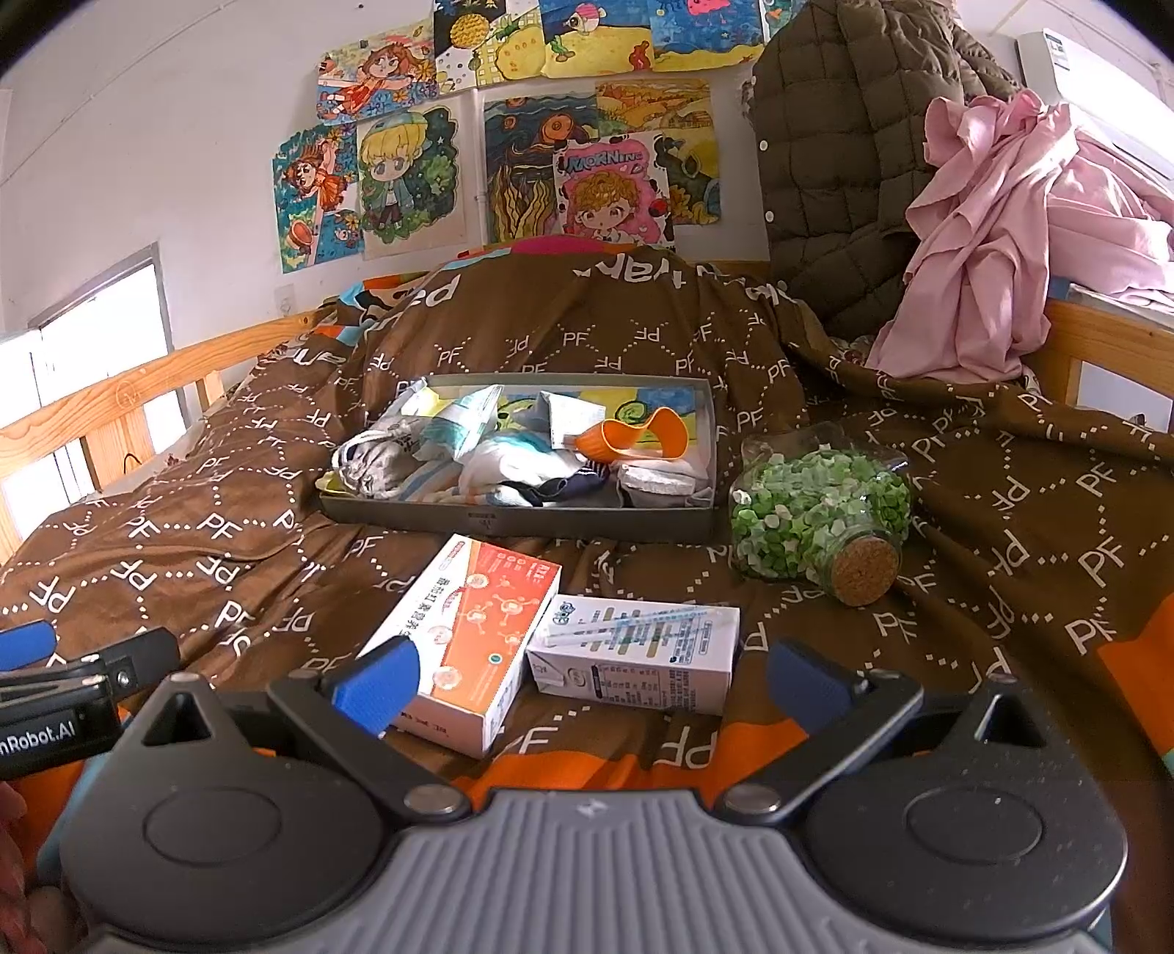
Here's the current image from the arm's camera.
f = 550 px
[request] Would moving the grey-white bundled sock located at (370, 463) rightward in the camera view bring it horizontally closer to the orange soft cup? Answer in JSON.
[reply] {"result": "yes"}
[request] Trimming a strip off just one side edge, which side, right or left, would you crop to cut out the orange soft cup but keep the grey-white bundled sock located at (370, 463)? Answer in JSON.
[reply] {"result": "right"}
